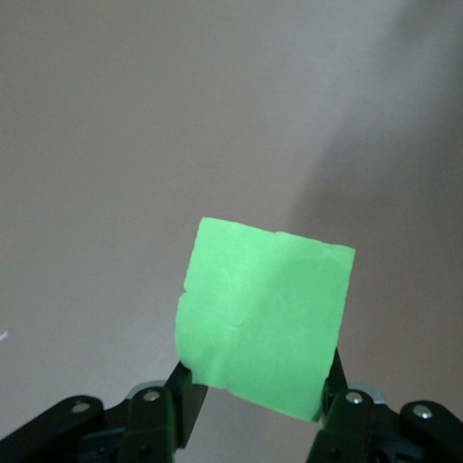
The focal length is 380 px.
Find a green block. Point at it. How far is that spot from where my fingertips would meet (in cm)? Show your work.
Where the fingertips would meet: at (262, 377), depth ~ 16.4 cm
Green block: at (259, 309), depth ~ 13.0 cm
Ahead = object depth - fingertip depth = 13.0 - 16.4 = -3.4 cm
Right of the fingertips ~ 0.1 cm
Down from the fingertips ~ -3.7 cm
Total distance = sqrt(ahead**2 + right**2 + down**2) = sqrt((-3.4)**2 + 0.1**2 + (-3.7)**2) = 5.0 cm
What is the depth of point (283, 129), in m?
0.34
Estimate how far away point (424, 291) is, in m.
0.34
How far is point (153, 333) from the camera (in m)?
0.34
